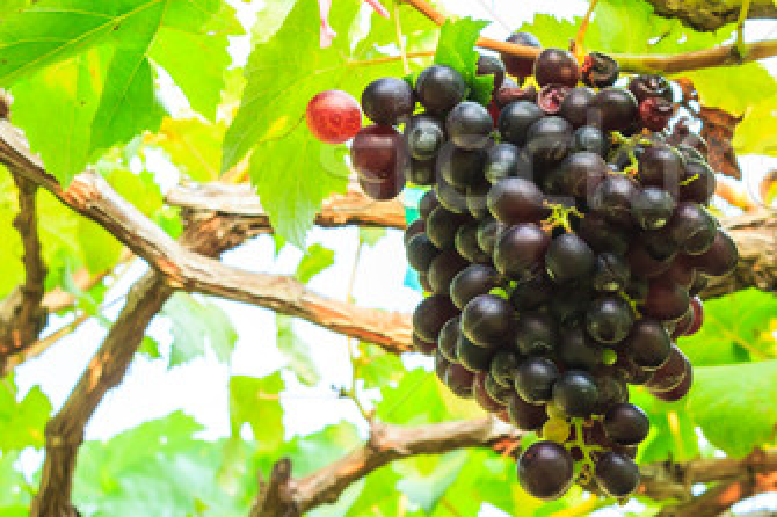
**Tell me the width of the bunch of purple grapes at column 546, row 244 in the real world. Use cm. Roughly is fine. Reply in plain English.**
Edge to edge, the bunch of purple grapes at column 546, row 244 spans 12 centimetres.

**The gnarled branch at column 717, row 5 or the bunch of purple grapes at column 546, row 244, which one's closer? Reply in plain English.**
Weighing the bunch of purple grapes at column 546, row 244 against the gnarled branch at column 717, row 5 for camera distance, the nearer is the bunch of purple grapes.

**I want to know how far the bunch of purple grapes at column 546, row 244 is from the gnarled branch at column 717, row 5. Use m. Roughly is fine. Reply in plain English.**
Between the bunch of purple grapes at column 546, row 244 and the gnarled branch at column 717, row 5, the distance is 0.24 metres.

